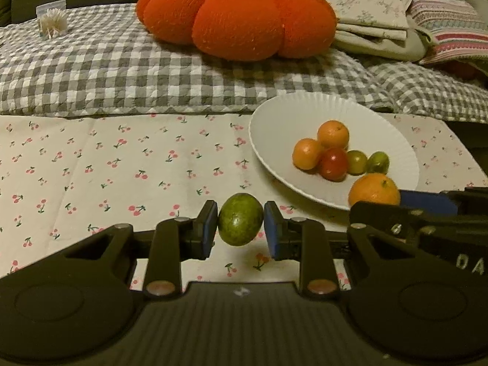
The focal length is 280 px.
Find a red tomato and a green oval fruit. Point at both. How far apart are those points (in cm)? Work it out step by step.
Red tomato: pixel (333, 162), depth ≈ 28.7 cm
Green oval fruit: pixel (241, 213), depth ≈ 15.2 cm
Gap in the image plane ≈ 10.2 cm
Depth gap = 28.7 − 15.2 = 13.5 cm
Straight-line distance = √(gap in the image plane² + depth gap²) = √(10.2² + 13.5²) = 16.9 cm
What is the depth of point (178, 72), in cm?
37.4
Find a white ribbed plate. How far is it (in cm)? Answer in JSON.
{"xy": [288, 118], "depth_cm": 35.3}
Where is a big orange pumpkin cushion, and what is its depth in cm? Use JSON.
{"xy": [235, 20], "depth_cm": 34.0}
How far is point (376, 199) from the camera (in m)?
0.151
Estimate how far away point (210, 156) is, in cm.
31.8
